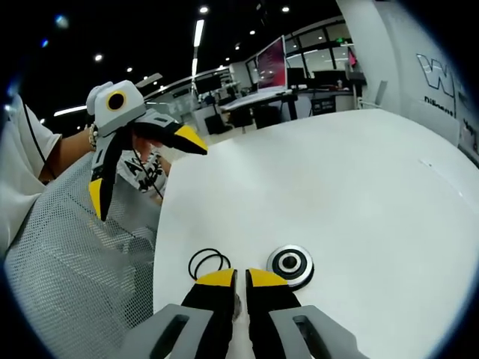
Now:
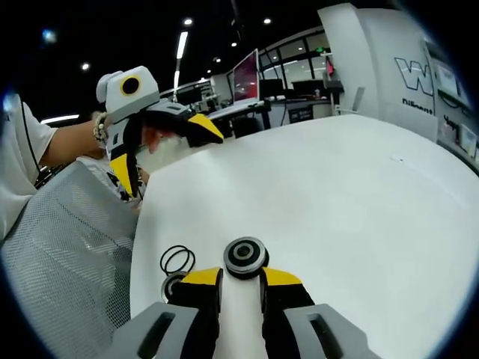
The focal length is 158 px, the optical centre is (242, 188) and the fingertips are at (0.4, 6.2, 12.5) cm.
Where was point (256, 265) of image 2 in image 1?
[303, 278]
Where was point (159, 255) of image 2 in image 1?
[187, 259]
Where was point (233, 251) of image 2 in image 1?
[278, 261]
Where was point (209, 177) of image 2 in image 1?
[234, 170]
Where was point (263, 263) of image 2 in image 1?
[310, 275]
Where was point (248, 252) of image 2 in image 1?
[294, 263]
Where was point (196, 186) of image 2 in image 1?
[221, 180]
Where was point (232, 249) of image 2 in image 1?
[276, 258]
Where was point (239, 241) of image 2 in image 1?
[284, 250]
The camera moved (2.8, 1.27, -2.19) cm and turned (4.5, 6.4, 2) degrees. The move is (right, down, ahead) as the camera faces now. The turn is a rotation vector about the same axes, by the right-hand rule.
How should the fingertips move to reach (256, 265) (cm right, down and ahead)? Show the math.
In image 1: (303, 278)
Lens distortion: too large to triangulate
Estimated depth ≈ 12.8 cm
Right of the camera ≈ 1.3 cm
Down from the camera ≈ 6.8 cm
Offset = (right, down, depth) - fingertips = (1.3, 6.8, 12.8) - (0.4, 6.2, 12.5) = (0.9, 0.6, 0.3) cm
If I closed now, would that point be between the fingertips? yes
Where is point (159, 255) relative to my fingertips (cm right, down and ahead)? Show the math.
In image 1: (187, 259)
Lens distortion: too large to triangulate
Estimated depth ≈ 18.0 cm
Right of the camera ≈ -11.1 cm
Down from the camera ≈ 9.1 cm
Offset = (right, down, depth) - fingertips = (-11.1, 9.1, 18.0) - (0.4, 6.2, 12.5) = (-11.5, 2.9, 5.5) cm
If I closed now, would that point be between the fingertips? no
